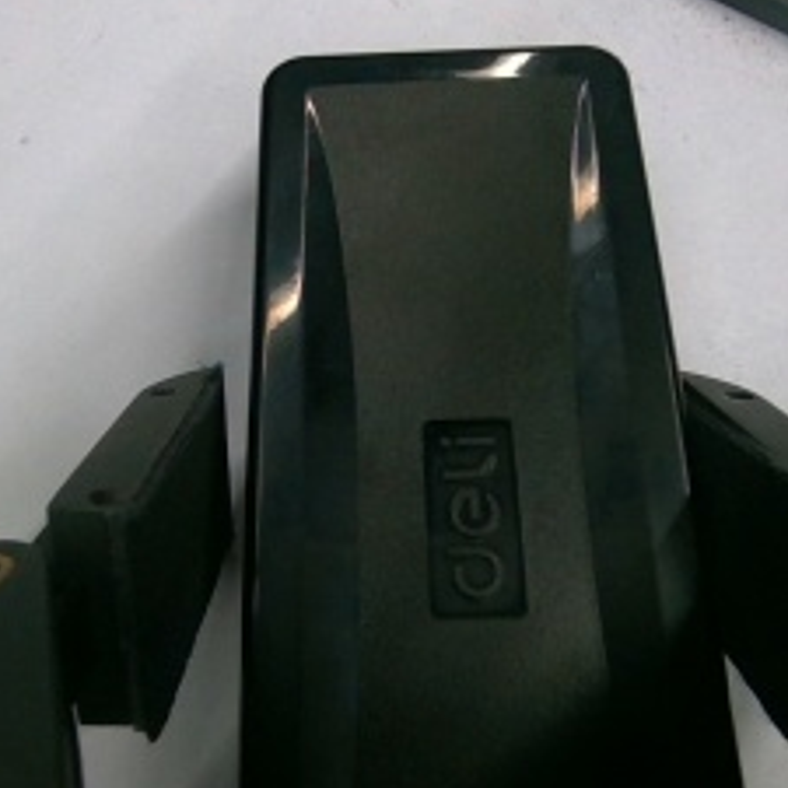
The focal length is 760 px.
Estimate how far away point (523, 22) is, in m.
0.140
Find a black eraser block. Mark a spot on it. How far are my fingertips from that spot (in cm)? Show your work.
Where the fingertips would meet: pixel (439, 425), depth ~ 11.4 cm
Black eraser block: pixel (471, 429), depth ~ 8.0 cm
Forward = object depth - fingertip depth = 8.0 - 11.4 = -3.4 cm
Right of the fingertips ~ 0.0 cm
Down from the fingertips ~ -0.2 cm
Distance = sqrt(forward**2 + right**2 + down**2) = sqrt((-3.4)**2 + 0.0**2 + (-0.2)**2) = 3.4 cm
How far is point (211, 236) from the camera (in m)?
0.129
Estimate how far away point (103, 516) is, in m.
0.065
